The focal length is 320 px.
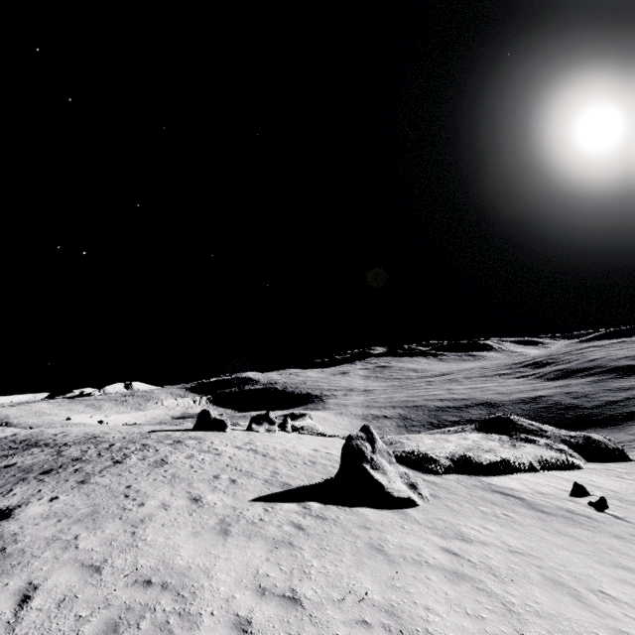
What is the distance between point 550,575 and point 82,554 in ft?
36.3

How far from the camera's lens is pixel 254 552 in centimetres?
754

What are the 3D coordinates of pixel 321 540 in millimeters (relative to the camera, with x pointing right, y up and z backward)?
(119, -5936, -8461)

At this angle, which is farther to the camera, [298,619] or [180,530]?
[180,530]

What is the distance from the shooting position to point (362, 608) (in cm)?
593

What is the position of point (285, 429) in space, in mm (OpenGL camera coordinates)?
(-5621, -19457, -55344)

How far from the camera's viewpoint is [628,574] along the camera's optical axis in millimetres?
8289

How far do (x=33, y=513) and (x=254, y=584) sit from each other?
316 inches

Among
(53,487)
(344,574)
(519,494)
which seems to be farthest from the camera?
(519,494)

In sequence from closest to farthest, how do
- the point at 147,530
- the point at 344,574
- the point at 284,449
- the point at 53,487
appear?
the point at 344,574
the point at 147,530
the point at 53,487
the point at 284,449

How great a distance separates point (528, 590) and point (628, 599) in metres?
2.35

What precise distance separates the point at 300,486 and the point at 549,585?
824 cm

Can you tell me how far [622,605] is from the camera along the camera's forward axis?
6.90 meters

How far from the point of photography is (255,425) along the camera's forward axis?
3450 centimetres

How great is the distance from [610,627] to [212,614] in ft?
24.7

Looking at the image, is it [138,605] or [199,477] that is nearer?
[138,605]

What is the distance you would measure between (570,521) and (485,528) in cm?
432

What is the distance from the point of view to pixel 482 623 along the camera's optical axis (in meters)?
5.84

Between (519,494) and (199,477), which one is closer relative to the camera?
(199,477)

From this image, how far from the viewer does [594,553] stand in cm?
941

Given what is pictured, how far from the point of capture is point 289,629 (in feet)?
17.2

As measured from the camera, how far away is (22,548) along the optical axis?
24.4 feet

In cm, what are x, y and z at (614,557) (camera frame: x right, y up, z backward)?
(868, -700, -927)
